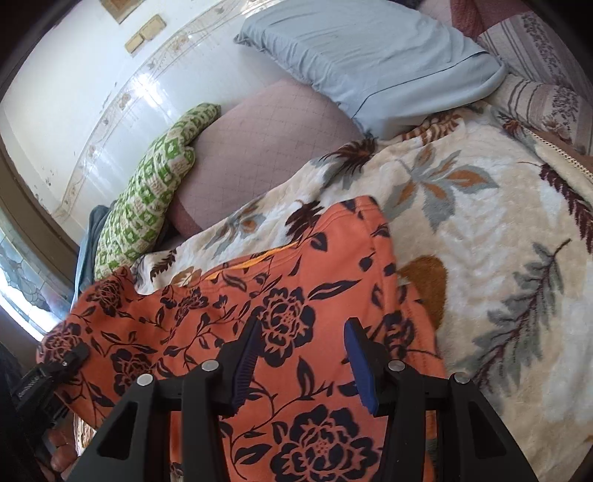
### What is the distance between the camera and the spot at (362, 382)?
3.1 inches

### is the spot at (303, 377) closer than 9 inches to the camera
Yes

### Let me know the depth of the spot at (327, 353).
6.0 inches

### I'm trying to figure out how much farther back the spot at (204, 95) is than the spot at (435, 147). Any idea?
11.9 inches

